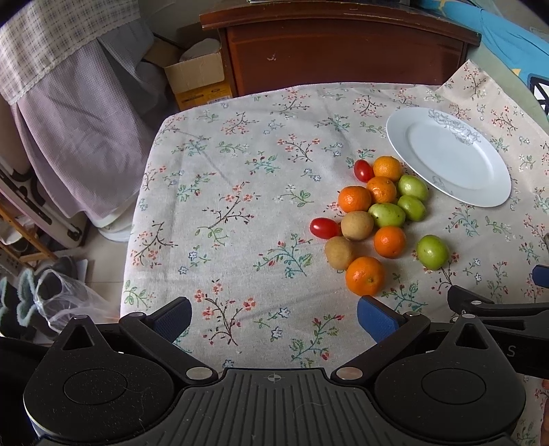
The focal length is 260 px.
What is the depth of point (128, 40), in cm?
33.4
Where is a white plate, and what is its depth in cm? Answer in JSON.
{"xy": [443, 149], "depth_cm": 28.7}
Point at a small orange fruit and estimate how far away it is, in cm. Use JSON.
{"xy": [364, 274], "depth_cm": 18.5}
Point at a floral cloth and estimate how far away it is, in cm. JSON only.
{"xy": [239, 175], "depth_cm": 28.7}
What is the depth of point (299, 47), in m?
0.314
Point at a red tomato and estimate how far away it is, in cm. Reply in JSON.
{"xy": [325, 228], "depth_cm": 22.5}
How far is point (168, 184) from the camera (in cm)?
28.8
